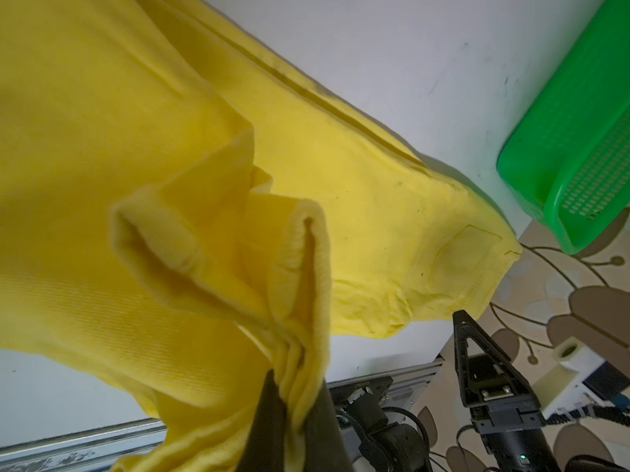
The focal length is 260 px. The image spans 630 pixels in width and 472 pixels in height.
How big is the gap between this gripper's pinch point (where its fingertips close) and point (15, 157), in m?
0.17

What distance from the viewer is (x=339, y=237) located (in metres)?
0.31

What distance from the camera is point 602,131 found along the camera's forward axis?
30.0 cm

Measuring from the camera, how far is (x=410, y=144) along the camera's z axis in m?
0.30

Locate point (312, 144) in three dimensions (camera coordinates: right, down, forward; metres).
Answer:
(-0.003, -0.077, 0.240)

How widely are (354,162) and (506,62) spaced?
21.8 cm

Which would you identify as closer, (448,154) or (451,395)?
(448,154)

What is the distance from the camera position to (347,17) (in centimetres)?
20.8

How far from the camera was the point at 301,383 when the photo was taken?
7.5 centimetres

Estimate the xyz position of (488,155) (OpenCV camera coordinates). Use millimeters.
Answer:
(238, -105, 386)

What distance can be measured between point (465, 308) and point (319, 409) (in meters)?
0.57

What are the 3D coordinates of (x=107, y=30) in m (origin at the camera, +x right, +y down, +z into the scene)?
(-0.102, -0.094, 0.120)

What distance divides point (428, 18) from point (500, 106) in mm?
171

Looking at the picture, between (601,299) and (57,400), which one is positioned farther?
(601,299)

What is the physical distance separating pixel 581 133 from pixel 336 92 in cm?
29.5

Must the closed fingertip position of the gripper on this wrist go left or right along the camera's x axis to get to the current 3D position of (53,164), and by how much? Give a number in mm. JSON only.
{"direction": "left", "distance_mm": 127}

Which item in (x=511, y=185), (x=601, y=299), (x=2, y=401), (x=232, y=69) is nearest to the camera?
(x=232, y=69)

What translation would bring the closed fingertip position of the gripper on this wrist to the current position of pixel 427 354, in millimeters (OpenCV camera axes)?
(264, 204, 538)

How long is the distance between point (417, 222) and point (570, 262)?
0.42 meters

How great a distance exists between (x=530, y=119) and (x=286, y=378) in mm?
457

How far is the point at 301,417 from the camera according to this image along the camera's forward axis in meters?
0.07

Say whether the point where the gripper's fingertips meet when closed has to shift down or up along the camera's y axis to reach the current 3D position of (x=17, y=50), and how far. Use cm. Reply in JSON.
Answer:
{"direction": "up", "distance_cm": 13.0}

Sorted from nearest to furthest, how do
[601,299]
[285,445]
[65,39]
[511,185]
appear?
[285,445], [65,39], [511,185], [601,299]

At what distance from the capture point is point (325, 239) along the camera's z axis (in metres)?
0.08

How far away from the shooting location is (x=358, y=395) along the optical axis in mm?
512

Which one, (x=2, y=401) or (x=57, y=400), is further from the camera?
(x=57, y=400)

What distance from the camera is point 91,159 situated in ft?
0.43
